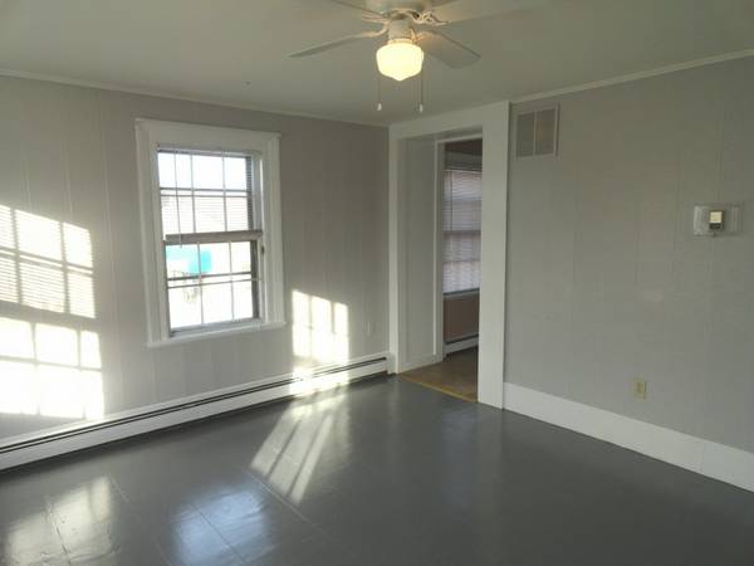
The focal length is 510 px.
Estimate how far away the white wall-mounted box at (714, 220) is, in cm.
284.6
